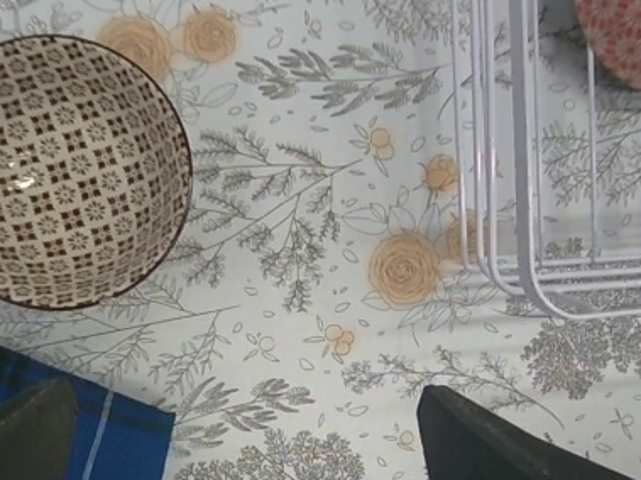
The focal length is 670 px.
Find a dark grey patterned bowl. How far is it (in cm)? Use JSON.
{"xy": [53, 171], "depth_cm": 33.0}
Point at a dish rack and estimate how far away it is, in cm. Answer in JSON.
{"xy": [498, 161], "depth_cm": 36.3}
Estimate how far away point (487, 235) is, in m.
0.356
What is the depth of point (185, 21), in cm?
34.2
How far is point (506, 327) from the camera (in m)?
0.369
